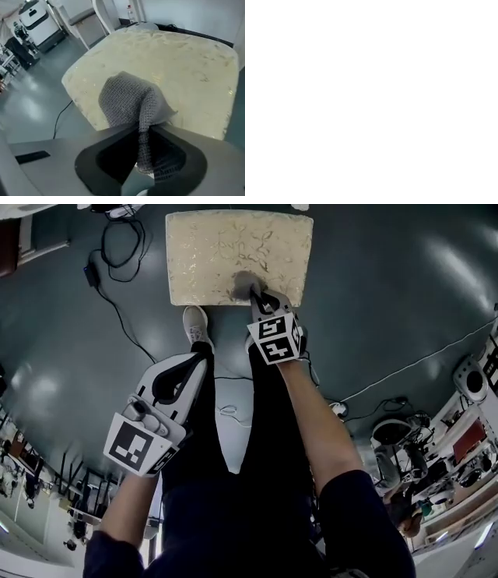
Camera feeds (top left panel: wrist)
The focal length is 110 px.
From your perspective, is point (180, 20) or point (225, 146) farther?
point (180, 20)

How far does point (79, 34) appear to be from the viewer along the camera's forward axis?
0.825m

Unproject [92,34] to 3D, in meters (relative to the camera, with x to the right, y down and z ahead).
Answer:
(-0.429, -0.804, 1.233)

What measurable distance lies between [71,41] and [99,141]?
2.190m

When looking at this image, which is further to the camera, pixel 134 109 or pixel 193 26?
pixel 193 26

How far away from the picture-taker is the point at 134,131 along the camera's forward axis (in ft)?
0.334

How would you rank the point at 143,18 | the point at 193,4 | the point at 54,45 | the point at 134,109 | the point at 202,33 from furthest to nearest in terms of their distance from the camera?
the point at 54,45, the point at 143,18, the point at 202,33, the point at 193,4, the point at 134,109

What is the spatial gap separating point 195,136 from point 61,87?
46.04 inches

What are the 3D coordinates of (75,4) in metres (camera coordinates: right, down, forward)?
(-0.590, -0.968, 0.859)

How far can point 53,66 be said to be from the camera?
1.399 metres

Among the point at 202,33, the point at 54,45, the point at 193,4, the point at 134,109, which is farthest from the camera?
the point at 54,45

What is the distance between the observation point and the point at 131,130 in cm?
9.9

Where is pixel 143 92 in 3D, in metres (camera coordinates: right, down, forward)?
(0.021, -0.005, 0.110)

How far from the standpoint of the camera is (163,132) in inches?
3.60

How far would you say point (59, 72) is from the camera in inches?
47.82

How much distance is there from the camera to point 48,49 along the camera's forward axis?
6.311 feet

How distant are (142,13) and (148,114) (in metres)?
1.166

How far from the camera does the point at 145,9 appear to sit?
31.09 inches

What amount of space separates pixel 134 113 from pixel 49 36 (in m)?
2.606

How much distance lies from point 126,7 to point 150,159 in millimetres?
1441

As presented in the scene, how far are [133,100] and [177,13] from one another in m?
0.896

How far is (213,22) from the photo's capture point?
0.410 meters

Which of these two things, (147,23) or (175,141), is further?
(147,23)
